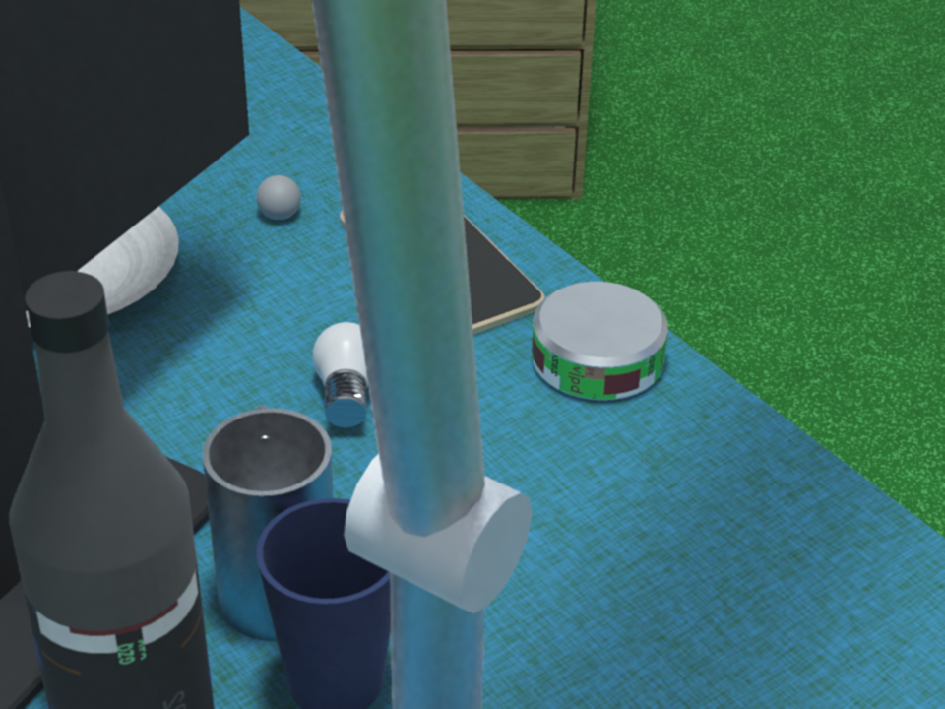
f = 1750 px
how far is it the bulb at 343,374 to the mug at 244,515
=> 8 in
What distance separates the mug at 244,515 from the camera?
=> 35 in
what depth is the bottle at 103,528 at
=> 28 in
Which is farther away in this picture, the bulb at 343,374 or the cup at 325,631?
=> the bulb
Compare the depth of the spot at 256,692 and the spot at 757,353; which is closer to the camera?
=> the spot at 256,692
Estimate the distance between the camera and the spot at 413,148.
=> 22 in
